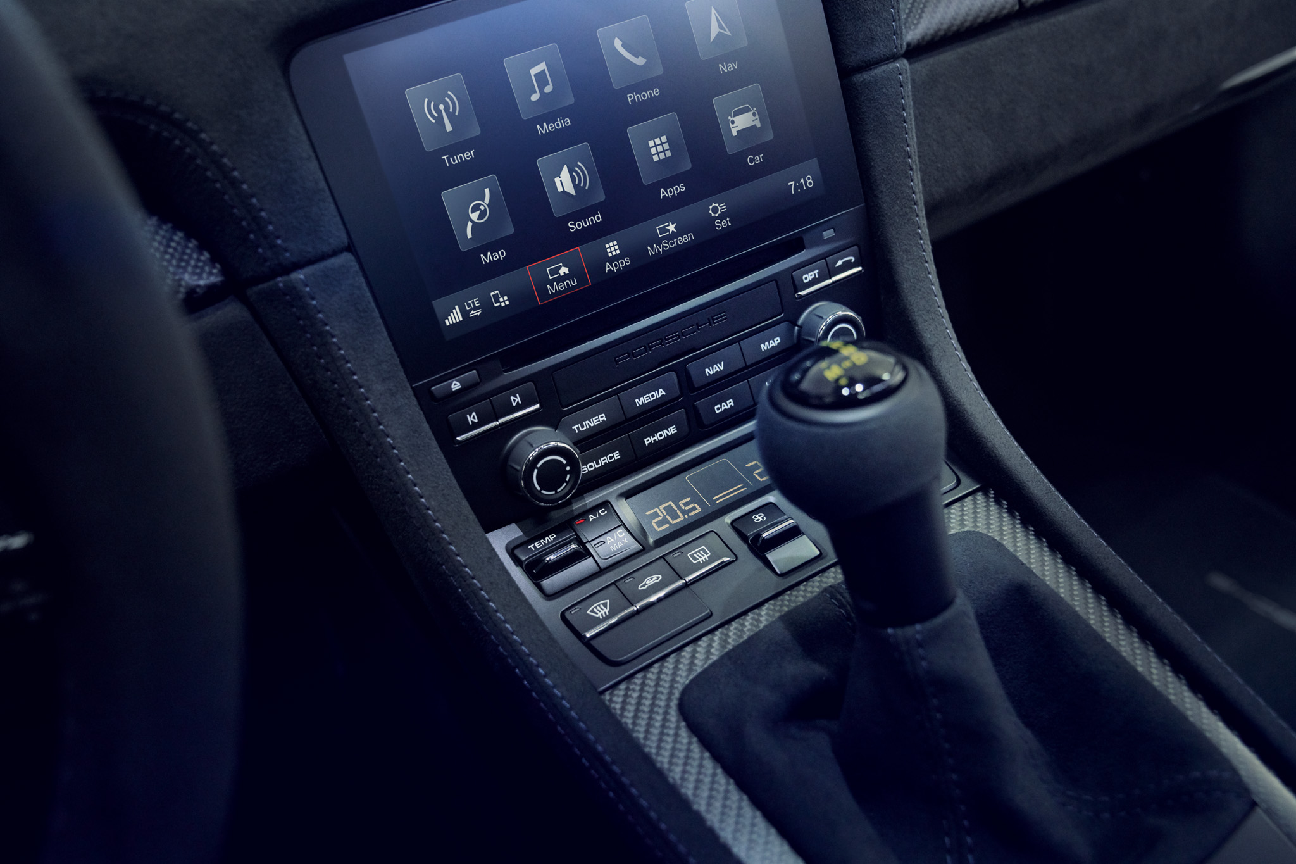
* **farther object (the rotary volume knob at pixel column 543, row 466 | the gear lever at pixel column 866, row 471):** rotary volume knob
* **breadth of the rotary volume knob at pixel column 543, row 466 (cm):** 3
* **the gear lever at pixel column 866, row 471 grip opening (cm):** 5
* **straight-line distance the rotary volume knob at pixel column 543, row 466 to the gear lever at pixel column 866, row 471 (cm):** 16
